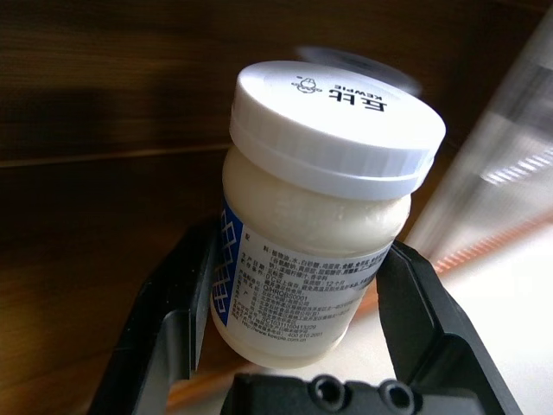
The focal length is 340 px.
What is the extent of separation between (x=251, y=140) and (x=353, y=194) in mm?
23

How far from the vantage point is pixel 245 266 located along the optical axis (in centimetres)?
8.7

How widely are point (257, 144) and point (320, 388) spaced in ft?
0.156

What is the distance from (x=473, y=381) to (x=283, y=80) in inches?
2.91

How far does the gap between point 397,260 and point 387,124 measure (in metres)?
0.039

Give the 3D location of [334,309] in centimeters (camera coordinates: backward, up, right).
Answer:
(-9.3, -2.8, 1.6)

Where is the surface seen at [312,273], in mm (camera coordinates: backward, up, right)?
(-81, -15, 9)

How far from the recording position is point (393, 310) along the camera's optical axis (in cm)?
9.2

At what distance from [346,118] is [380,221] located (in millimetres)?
24

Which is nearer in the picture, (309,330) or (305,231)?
(305,231)

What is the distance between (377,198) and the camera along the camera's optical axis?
70 mm

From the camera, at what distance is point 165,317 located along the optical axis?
2.59 inches

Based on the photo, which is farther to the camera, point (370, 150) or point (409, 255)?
point (409, 255)

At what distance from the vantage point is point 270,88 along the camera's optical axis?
0.073m

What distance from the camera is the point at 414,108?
0.273 ft

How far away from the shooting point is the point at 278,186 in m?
0.072

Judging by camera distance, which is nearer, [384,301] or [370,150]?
[370,150]

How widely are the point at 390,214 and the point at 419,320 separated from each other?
0.025 metres

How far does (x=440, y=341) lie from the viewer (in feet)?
0.228

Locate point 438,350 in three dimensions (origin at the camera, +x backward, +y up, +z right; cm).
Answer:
(-7.1, -3.0, 3.4)

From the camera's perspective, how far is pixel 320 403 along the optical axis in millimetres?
58
